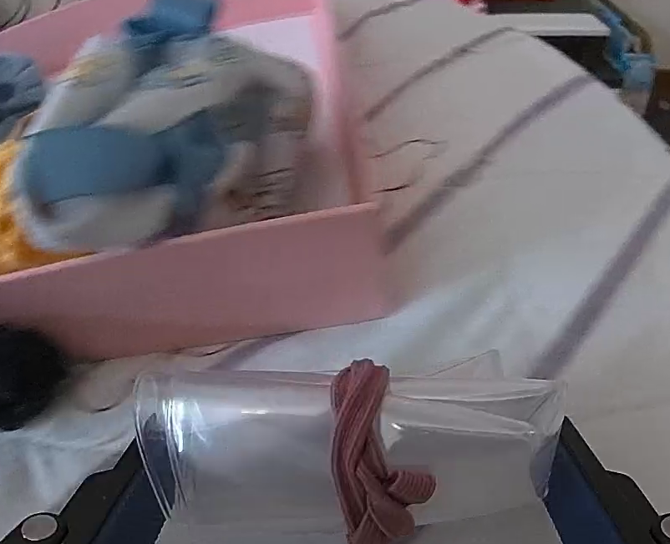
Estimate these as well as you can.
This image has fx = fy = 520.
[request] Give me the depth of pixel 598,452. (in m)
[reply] roughly 0.120 metres
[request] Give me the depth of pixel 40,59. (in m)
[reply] roughly 0.298 metres
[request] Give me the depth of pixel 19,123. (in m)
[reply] roughly 0.257 metres
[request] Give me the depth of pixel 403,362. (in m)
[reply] roughly 0.146 metres
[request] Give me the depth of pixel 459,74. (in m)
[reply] roughly 0.241 metres
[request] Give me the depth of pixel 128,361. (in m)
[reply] roughly 0.157 metres
